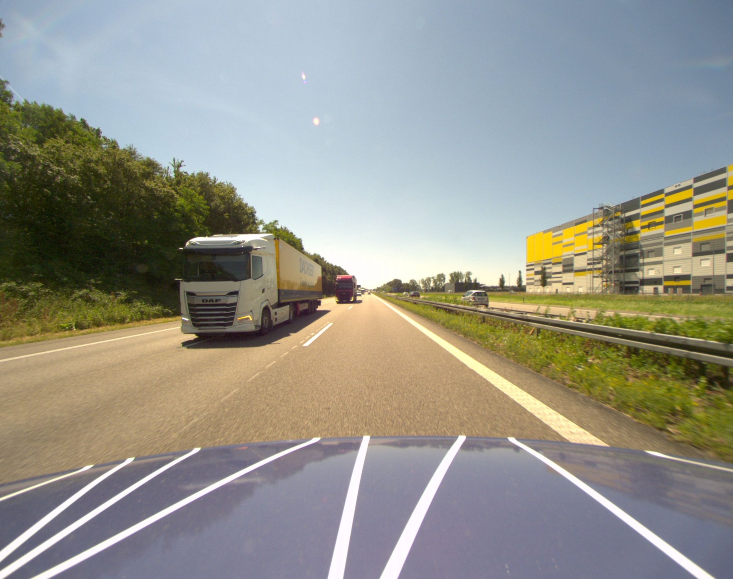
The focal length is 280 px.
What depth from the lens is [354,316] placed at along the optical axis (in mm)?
18898

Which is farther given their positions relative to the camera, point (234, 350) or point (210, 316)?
point (210, 316)

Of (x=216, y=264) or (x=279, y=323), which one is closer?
(x=216, y=264)

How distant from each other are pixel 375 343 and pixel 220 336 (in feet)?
16.6

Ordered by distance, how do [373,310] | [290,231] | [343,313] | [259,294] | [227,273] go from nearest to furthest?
[259,294]
[227,273]
[343,313]
[373,310]
[290,231]

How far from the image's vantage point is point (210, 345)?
371 inches

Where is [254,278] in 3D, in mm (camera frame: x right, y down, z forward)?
(-4173, -393, 10555)

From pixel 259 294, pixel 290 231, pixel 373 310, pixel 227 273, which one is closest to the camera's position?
pixel 259 294

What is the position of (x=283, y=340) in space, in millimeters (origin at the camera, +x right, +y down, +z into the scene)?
(-2979, 1816, 10107)

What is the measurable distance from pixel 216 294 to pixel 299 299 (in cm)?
693

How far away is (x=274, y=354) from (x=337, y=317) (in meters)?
10.5

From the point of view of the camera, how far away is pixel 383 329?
39.5 feet

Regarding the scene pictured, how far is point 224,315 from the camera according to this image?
924 cm

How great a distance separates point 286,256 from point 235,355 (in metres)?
6.77

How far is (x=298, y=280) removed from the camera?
52.4 feet

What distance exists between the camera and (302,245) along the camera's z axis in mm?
61716

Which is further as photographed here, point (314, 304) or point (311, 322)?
point (314, 304)

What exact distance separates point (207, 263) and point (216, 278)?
604 millimetres

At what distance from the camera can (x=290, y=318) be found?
47.6ft

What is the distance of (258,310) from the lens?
10.0 m

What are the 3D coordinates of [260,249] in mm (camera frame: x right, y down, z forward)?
(-3898, -1476, 10367)

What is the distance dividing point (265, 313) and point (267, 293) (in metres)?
0.80

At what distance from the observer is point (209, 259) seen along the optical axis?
962 centimetres
